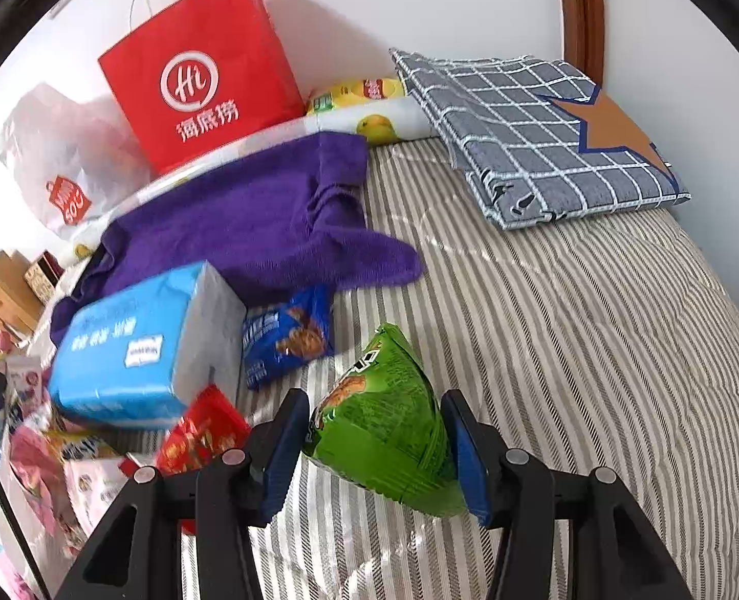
Operator: What's the depth of point 170,439 in this frame?
Robot: 0.113 metres
Operator: Let me know the depth of point 438,141.
Robot: 0.326 metres
Operator: Point 183,412 is less than 0.06 metres from camera, true? Reply YES or NO.
Robot: NO
Operator: Seen from the camera, which is farther off, point 539,212 or point 173,209?
Robot: point 173,209
